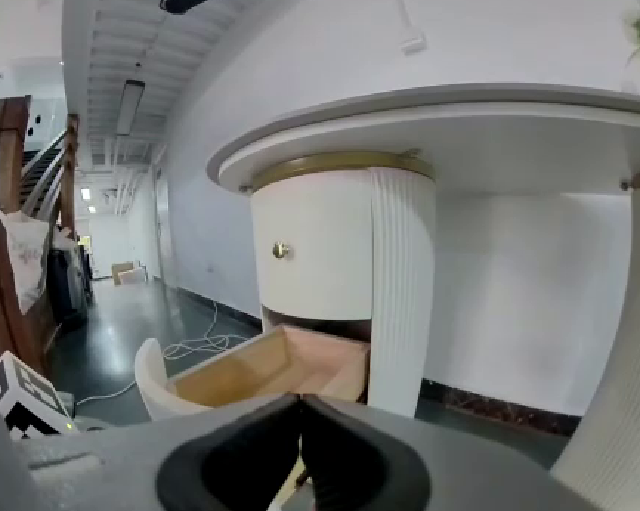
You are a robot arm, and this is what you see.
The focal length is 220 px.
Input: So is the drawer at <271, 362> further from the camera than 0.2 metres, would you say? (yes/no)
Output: Yes
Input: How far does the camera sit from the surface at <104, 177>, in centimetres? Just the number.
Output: 360
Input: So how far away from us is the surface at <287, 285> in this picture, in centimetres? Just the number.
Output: 36
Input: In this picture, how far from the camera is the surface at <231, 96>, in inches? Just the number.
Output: 58
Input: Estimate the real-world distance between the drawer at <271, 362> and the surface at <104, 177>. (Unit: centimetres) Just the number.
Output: 594
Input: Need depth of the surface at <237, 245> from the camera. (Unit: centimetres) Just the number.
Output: 154
